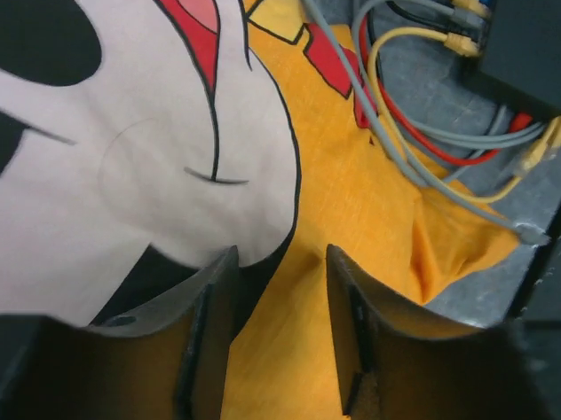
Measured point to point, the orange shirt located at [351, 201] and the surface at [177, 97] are ten centimetres apart.
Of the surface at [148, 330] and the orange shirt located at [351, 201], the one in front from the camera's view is the surface at [148, 330].
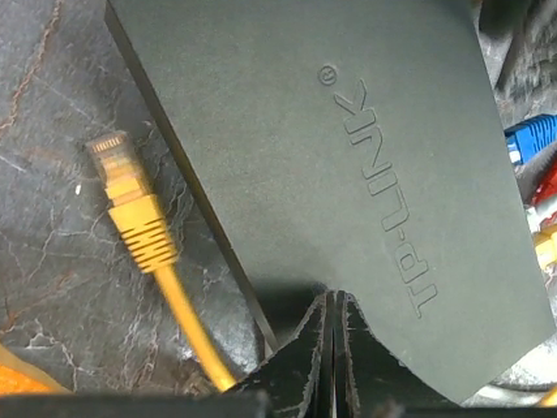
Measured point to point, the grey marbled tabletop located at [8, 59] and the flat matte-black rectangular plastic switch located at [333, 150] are ten centimetres apart.
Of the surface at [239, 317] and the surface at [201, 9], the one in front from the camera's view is the surface at [201, 9].
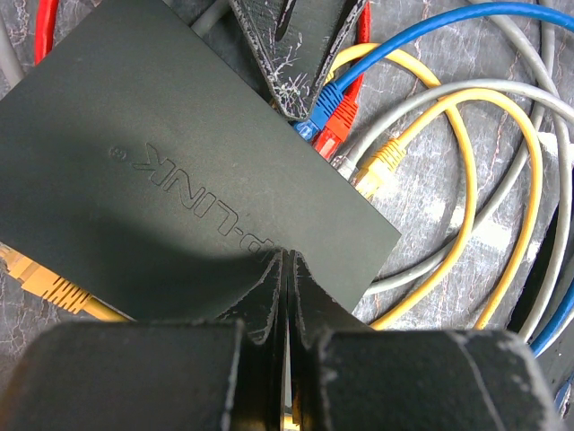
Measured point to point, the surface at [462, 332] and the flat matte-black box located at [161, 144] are twelve centimetres apart.
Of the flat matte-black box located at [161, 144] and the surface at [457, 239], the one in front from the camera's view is the flat matte-black box located at [161, 144].
